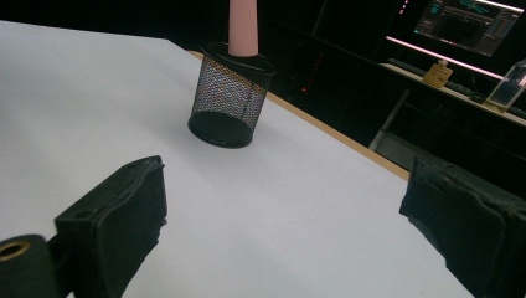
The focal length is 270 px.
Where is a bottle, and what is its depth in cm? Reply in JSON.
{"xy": [505, 94], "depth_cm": 103.5}
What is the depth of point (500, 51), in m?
1.248
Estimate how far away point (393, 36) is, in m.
1.450
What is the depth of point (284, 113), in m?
0.480
